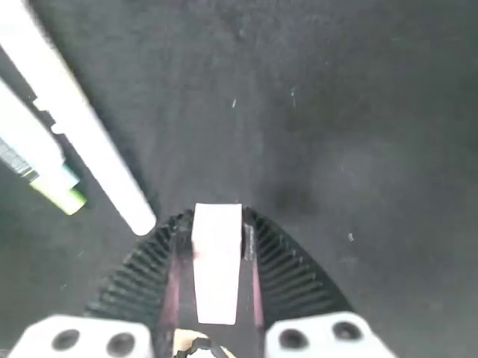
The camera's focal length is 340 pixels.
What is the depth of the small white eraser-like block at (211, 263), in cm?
12.6
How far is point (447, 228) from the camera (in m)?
0.17
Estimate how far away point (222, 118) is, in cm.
14.9
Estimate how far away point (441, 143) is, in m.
0.15
